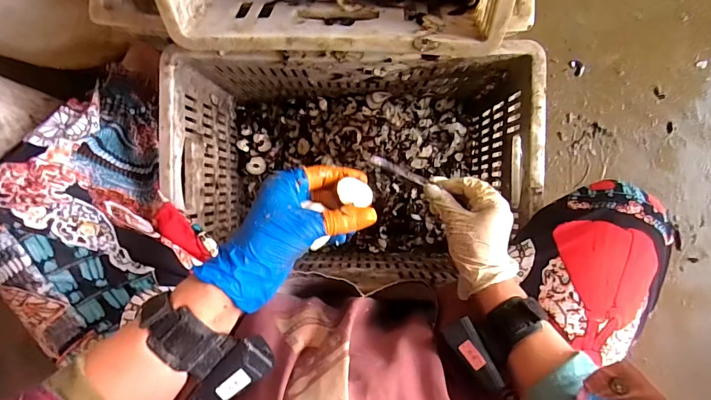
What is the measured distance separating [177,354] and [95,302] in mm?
172

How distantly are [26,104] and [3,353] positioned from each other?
500 millimetres

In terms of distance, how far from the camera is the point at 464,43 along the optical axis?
0.40m

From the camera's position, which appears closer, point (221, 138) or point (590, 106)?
point (221, 138)

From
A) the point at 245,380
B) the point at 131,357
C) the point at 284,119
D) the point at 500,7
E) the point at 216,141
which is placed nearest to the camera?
the point at 131,357

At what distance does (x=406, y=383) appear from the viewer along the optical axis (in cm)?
34.1

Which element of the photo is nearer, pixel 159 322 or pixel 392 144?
pixel 159 322

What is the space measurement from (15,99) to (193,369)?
528 mm

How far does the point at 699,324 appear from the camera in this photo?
0.78 m

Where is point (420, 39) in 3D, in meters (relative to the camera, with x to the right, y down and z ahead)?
(0.065, -0.161, 0.403)

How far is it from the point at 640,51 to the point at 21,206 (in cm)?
98.0

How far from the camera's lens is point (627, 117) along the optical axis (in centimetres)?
76.7

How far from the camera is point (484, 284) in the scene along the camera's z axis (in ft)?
1.23

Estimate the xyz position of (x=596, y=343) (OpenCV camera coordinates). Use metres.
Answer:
(0.233, 0.139, 0.388)

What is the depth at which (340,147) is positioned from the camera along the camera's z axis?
2.276 feet

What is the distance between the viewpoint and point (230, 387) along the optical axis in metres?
0.30

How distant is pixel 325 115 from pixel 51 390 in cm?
53.5

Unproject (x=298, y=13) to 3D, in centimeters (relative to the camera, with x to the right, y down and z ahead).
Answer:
(-6.4, -21.0, 45.0)

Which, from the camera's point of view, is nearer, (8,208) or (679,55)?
(8,208)

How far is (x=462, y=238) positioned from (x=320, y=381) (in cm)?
18.8

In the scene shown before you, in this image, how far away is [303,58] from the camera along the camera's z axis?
0.49m

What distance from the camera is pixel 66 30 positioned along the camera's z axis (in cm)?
59.9

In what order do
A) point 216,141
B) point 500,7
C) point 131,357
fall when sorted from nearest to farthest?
point 131,357, point 500,7, point 216,141
